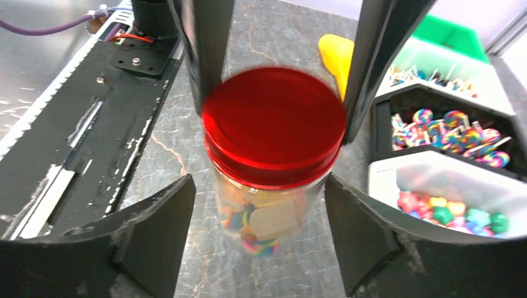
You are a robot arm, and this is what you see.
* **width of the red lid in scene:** 5.7 centimeters
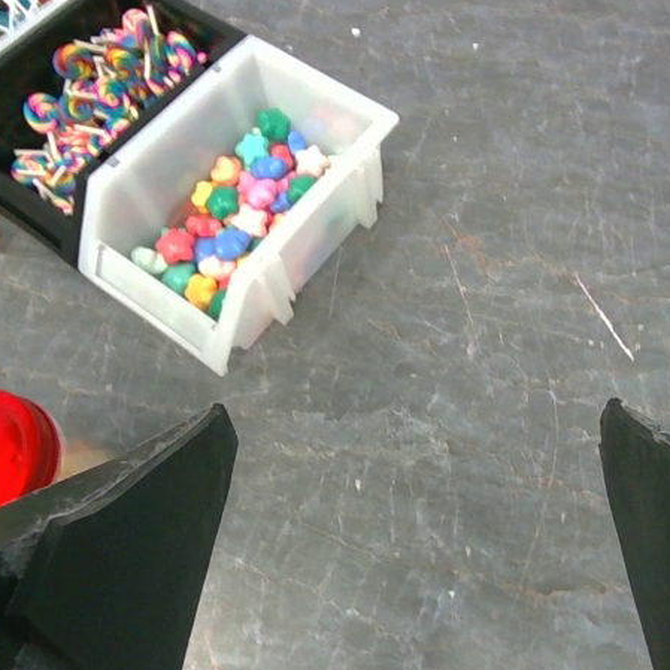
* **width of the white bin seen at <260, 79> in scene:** 13.1 centimeters
